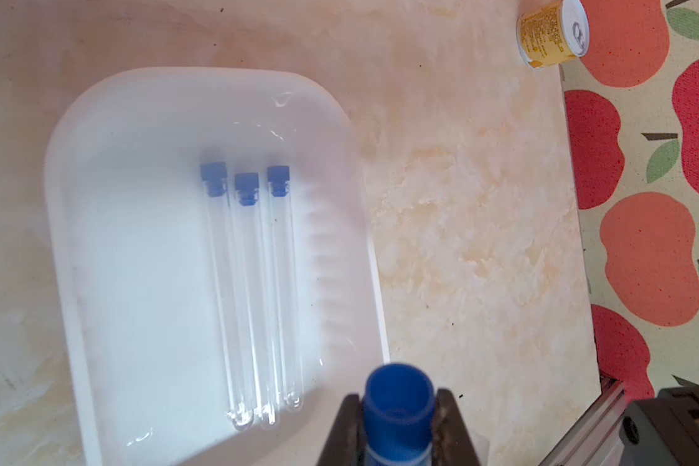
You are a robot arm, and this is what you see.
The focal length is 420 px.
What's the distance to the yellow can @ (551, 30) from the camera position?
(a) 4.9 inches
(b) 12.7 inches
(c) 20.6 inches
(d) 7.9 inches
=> (c)
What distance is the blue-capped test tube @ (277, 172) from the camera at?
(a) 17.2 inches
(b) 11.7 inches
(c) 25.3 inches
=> (b)
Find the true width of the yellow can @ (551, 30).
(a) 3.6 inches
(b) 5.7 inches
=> (a)
